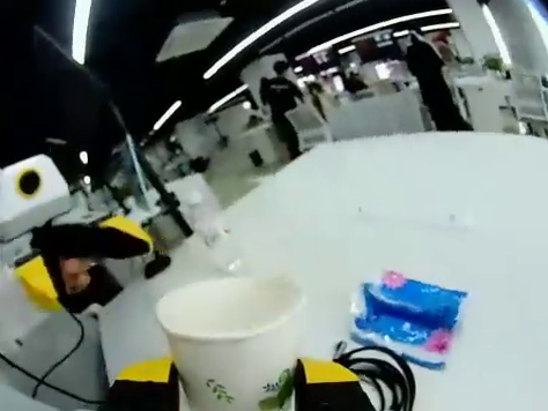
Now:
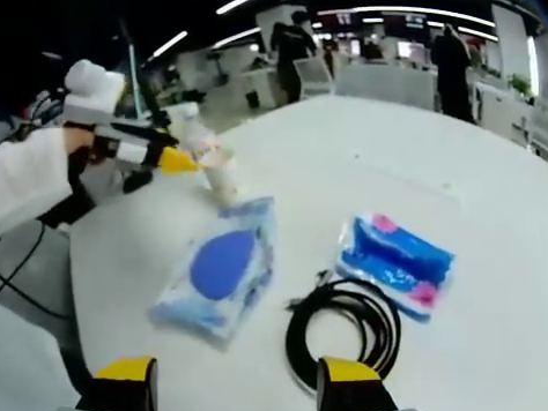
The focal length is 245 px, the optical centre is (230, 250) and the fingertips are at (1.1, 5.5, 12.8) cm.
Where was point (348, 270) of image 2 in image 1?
[362, 336]
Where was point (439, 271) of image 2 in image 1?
[450, 317]
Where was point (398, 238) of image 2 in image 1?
[408, 292]
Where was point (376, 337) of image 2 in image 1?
[393, 394]
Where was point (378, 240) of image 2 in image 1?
[388, 302]
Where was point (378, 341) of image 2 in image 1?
[395, 397]
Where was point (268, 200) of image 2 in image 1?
[280, 278]
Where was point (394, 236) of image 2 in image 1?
[404, 290]
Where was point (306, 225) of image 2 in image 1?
[320, 297]
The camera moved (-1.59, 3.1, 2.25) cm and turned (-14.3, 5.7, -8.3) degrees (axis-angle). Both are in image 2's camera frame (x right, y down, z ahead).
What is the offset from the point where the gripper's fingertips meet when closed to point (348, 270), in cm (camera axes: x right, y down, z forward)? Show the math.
In image 1: (362, 336)
Lens distortion: too large to triangulate
Depth by eye ≈ 24.8 cm
Right of the camera ≈ 13.0 cm
Down from the camera ≈ 2.3 cm
From the fingertips = (right, down, depth) − fingertips = (13.0, 2.3, 24.8) − (1.1, 5.5, 12.8) = (11.9, -3.2, 12.0) cm
If I closed now, would that point be between the fingertips? no
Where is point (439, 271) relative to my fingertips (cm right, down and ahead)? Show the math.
In image 1: (450, 317)
Lens distortion: noticeable, but triangulation still works here
Without the rotation = (450, 317) rotated by (14.3, -5.7, 8.3) degrees = (395, 277)
Disparity in x = 395 − 439 = -44 px
Pixels from centre = 395 − 230 = 165 px
Depth = (focal length × move right − pixels from centre × move ahead) ÷ disparity = (245 × (-1.59) − 165 × 2.25) ÷ (-44) = (-389.55 − 371.25) ÷ (-44) = -760.8 ÷ (-44) = 17.3 cm
Right of the camera ≈ 20.3 cm
Down from the camera ≈ 2.1 cm
From the fingertips = (right, down, depth) − fingertips = (20.3, 2.1, 17.3) − (1.1, 5.5, 12.8) = (19.2, -3.4, 4.5) cm
If I closed now, would that point be between the fingertips? no
